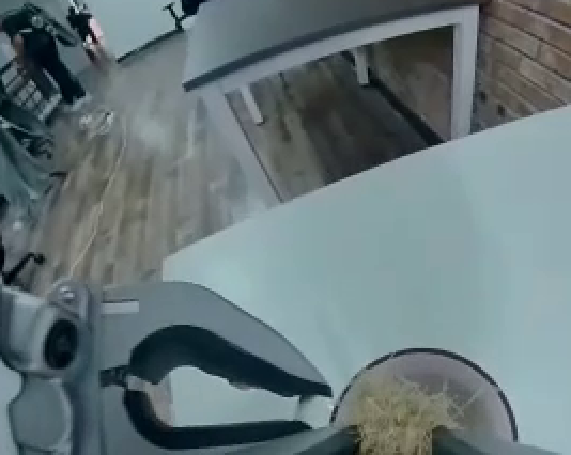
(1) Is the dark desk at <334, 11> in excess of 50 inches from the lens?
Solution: no
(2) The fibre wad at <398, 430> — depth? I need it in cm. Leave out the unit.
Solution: 8.7
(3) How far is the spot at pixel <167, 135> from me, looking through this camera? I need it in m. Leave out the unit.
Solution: 2.370
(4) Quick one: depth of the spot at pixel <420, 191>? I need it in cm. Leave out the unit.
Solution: 29.3
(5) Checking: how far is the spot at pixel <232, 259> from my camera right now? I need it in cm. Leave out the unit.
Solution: 32.9
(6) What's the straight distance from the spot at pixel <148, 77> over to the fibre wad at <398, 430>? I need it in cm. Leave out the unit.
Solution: 406.6
